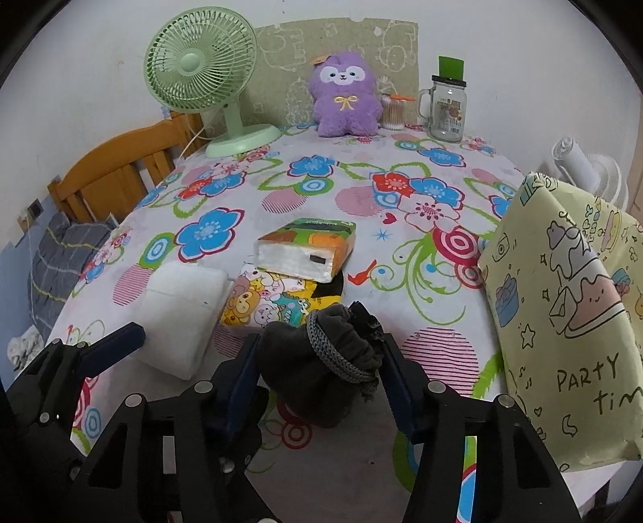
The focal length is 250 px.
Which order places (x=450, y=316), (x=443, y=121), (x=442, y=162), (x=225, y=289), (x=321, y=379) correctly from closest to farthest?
(x=321, y=379) → (x=450, y=316) → (x=225, y=289) → (x=442, y=162) → (x=443, y=121)

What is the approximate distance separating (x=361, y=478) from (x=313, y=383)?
0.217 feet

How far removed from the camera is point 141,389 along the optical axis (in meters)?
0.129

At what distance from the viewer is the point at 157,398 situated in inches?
4.93

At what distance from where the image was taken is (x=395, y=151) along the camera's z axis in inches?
14.75

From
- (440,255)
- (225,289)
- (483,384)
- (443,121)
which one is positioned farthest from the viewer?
(443,121)

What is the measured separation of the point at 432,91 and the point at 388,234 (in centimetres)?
38.6

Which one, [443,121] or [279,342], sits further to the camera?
[443,121]

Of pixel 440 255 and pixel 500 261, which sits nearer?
pixel 500 261

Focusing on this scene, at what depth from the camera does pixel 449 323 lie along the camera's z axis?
0.497 ft

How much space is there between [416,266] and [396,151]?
26.8cm

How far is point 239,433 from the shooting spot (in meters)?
0.073

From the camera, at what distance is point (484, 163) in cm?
34.6

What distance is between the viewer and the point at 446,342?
0.466ft

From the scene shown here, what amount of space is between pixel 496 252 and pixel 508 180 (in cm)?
27.5

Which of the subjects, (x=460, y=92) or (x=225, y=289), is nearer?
(x=225, y=289)

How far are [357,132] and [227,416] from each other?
1.604 feet

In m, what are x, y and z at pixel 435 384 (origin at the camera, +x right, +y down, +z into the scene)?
(0.040, 0.042, 0.072)

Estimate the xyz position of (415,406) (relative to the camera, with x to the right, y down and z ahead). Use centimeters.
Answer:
(3.0, 4.6, 6.6)

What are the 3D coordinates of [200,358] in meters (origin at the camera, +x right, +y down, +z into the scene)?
(-0.080, 0.063, 0.142)

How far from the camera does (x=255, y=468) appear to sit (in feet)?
0.317

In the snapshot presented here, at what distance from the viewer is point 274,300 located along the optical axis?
0.489 feet

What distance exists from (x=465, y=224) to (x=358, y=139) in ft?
0.947
